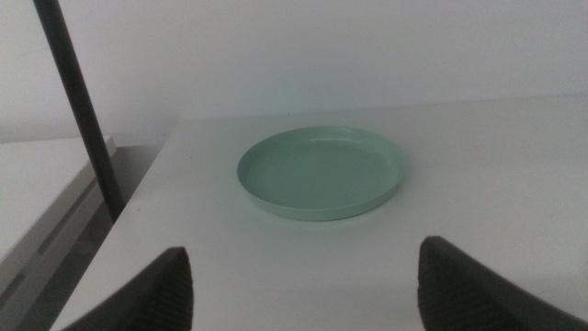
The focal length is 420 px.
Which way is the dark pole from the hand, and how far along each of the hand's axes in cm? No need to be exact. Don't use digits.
Twenty-one centimetres to the left; one centimetre up; twenty-nine centimetres forward.
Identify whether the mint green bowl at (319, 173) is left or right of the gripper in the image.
Right.
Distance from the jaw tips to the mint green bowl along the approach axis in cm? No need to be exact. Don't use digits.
Thirty-five centimetres.
